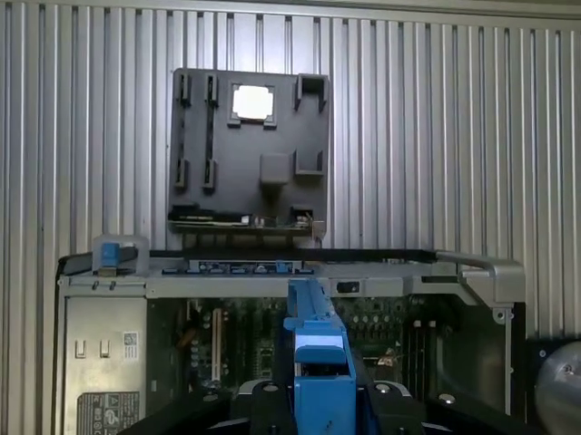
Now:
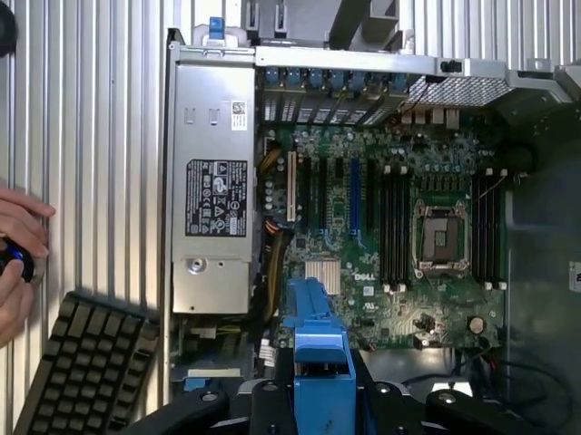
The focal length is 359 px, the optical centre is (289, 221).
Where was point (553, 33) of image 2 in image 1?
[487, 171]
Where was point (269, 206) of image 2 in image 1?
[194, 363]
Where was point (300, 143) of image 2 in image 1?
[226, 299]
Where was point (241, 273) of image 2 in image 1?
out of view
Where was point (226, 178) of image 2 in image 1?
[118, 410]
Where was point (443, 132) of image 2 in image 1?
hidden
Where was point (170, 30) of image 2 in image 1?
[59, 262]
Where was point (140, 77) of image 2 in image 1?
[66, 229]
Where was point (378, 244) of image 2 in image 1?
hidden
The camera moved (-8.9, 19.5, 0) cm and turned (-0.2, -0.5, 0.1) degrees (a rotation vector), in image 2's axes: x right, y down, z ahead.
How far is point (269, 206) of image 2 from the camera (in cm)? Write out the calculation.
In image 1: (194, 363)
Lens distortion: small
Without the rotation = (194, 363) rotated by (0.2, 0.5, -0.1) degrees = (198, 361)
Disparity in y = 361 - 206 = 155 px
Pixels from centre = 361 - 221 = 140 px
Depth = (focal length * move down - pixels from centre * move ahead) / disparity = (359 * 19.5 - 140 * 0) / 155 = (7000.5 - 0) / 155 = 7000.5 / 155 = 45.2 cm
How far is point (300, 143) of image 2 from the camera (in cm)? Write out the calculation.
In image 1: (226, 299)
Lens distortion: small
Without the rotation = (226, 299) rotated by (0.2, 0.5, -0.1) degrees = (229, 298)
Disparity in y = 298 - 143 = 155 px
Pixels from centre = 298 - 221 = 77 px
Depth = (focal length * move down - pixels from centre * move ahead) / disparity = (359 * 19.5 - 77 * 0) / 155 = (7000.5 - 0) / 155 = 7000.5 / 155 = 45.2 cm
